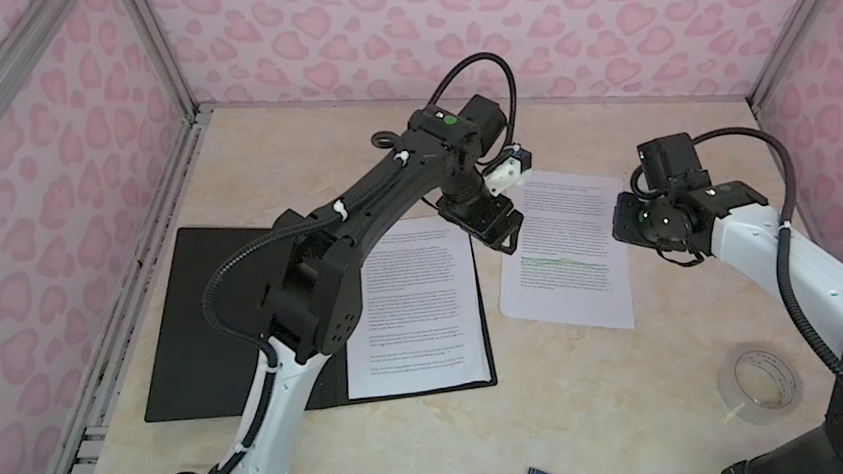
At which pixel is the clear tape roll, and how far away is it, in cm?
(747, 391), 82.5 cm
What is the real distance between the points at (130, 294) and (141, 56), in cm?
42.8
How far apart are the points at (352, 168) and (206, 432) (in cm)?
49.1
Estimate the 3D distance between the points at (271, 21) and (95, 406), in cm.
68.5
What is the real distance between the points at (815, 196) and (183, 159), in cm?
121.0
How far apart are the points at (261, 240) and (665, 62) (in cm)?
95.5
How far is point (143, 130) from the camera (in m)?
1.113
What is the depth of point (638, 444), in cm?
82.1
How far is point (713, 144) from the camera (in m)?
0.792
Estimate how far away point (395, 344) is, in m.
0.903
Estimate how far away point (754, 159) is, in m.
1.154
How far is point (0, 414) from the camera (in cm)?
75.6
